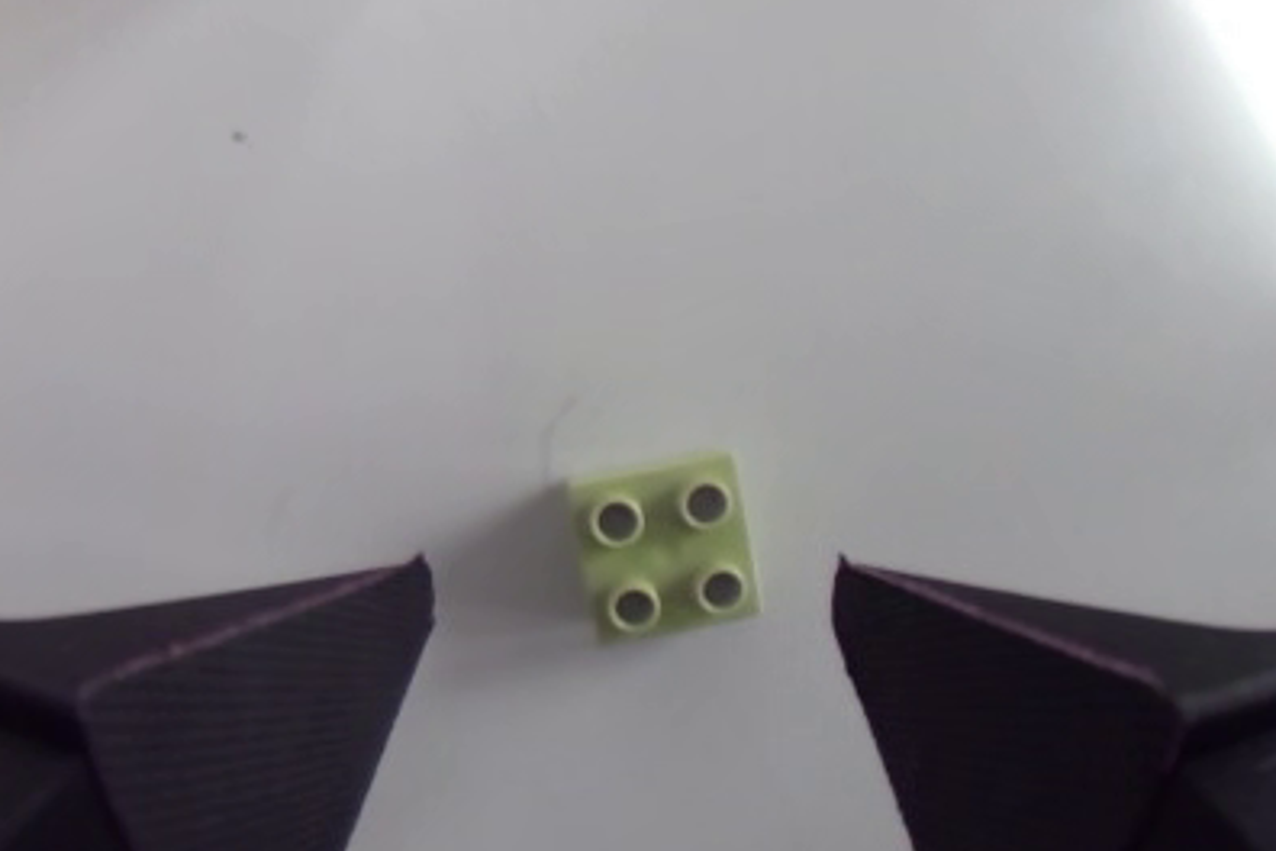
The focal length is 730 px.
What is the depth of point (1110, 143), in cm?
15.6
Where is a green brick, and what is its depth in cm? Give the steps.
Pixel: (678, 559)
Endpoints: (580, 563), (745, 533)
Apparent size = √((745 − 580)² + (563 − 533)²) = 168 px
Real size ≈ 3.0 cm
Depth = focal length × real size ÷ apparent size = 730 × 3.0 ÷ 168 = 13.0 cm
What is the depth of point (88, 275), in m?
0.147
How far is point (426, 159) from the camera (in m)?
0.150
